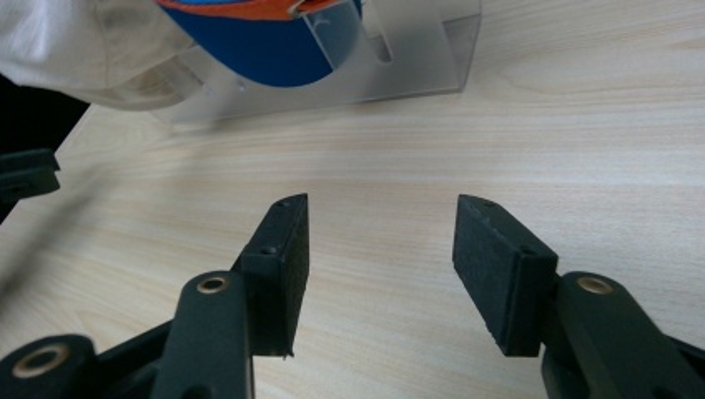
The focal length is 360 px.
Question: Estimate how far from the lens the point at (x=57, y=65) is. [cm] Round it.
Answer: 19 cm.

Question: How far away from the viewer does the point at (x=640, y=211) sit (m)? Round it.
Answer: 0.13 m.

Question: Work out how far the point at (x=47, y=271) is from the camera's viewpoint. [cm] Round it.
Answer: 33 cm.

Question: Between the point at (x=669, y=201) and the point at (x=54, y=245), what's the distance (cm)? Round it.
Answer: 47 cm.

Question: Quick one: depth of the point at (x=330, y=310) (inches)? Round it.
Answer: 7 in.

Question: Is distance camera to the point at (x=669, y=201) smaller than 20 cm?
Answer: Yes.

